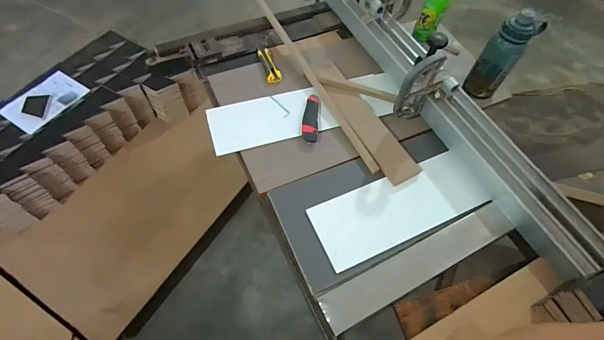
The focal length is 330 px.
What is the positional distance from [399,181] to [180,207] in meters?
1.212

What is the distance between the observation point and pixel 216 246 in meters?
1.548

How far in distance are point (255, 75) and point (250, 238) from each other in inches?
33.86

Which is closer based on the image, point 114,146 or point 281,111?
point 281,111

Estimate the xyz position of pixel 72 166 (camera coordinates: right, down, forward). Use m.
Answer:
(-1.013, -0.013, 1.517)

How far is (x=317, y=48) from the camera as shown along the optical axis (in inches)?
39.00

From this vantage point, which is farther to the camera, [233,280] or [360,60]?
[233,280]

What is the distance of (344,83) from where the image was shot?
89.6cm

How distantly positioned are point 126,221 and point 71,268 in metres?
0.292

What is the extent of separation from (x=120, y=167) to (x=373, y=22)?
53.62 inches

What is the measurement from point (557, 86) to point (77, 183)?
2.872 meters

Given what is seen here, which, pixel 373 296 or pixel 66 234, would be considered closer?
pixel 373 296

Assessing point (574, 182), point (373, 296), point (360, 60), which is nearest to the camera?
point (373, 296)

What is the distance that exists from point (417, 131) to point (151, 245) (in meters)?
1.342

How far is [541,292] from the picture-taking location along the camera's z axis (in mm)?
612

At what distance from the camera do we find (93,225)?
1.597m

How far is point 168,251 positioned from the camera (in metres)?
1.614

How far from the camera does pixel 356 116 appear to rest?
843 millimetres

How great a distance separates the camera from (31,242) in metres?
1.505

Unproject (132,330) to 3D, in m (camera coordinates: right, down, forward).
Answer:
(-0.680, 0.644, 1.356)

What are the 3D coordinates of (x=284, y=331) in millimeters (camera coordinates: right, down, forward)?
(-71, 688, 1413)

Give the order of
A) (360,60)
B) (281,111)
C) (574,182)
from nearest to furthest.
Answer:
(281,111)
(360,60)
(574,182)

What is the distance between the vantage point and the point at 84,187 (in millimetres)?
1597
